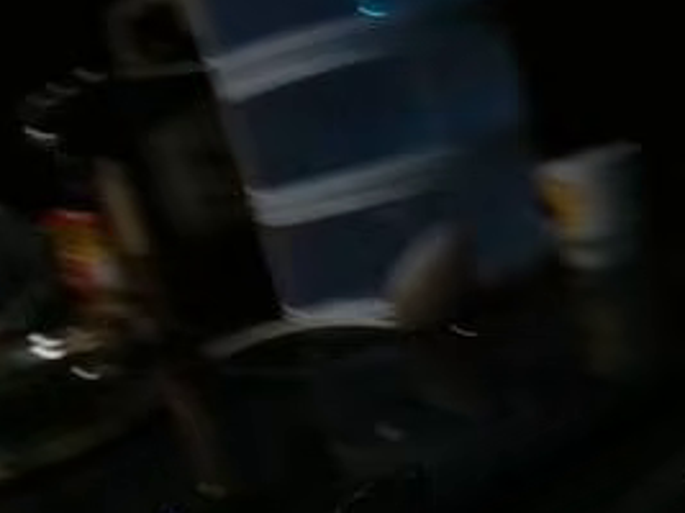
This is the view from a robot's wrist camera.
Looking through the camera, the spot at 519,450 is about 39.6cm away.
In this image, the depth of the spot at 273,124 is roughly 77.8cm.
Looking through the camera, the spot at 509,83 is about 77.5cm away.
The depth of the spot at 483,319 is 68.9cm.
From the viewpoint of this photo, the spot at 414,298 is 68.9cm away.
Seen from the camera, the spot at 611,180 lies at a depth of 70.3cm.
From the viewpoint of this photo, the spot at 375,165 is 75.1cm away.
